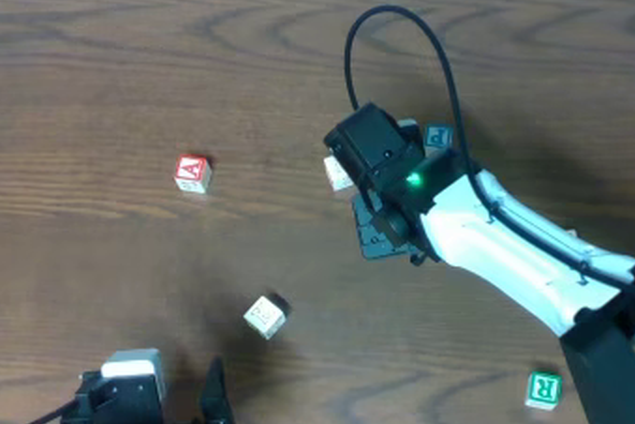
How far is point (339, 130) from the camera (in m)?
0.721
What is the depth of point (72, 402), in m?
0.719
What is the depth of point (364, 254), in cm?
83.2
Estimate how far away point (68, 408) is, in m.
0.715
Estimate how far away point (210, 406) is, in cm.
72.0
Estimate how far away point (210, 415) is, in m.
0.728
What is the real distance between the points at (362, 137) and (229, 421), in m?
0.264
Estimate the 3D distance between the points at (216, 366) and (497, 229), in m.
0.316
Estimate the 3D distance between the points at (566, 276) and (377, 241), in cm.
32.4
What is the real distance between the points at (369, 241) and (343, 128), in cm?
15.5
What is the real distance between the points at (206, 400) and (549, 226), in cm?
33.0
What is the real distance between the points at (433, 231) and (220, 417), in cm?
25.6
